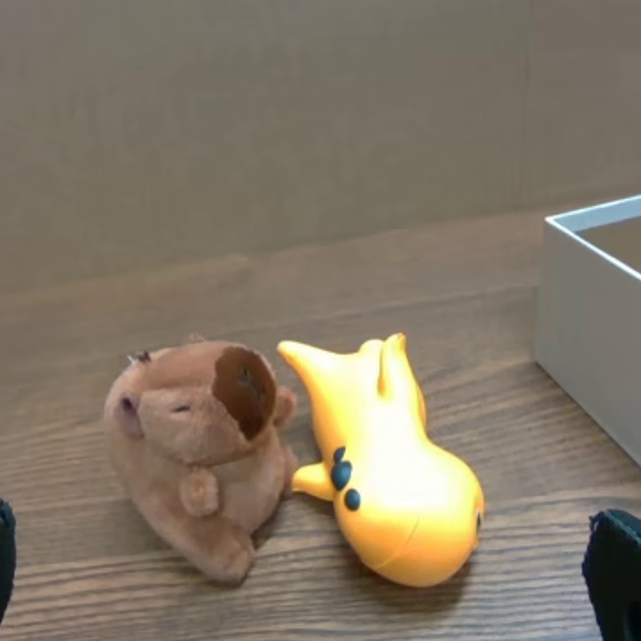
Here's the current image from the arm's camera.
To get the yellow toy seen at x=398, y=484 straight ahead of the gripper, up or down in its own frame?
Move down.

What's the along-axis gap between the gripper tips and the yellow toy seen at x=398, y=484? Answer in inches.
The yellow toy seen at x=398, y=484 is 5 inches ahead.

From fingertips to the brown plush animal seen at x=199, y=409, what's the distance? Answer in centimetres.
Looks like 16 centimetres.

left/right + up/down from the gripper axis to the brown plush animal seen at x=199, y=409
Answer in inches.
It's 2 inches left and 3 inches down.

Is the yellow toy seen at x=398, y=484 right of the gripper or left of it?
From what I can see, right.

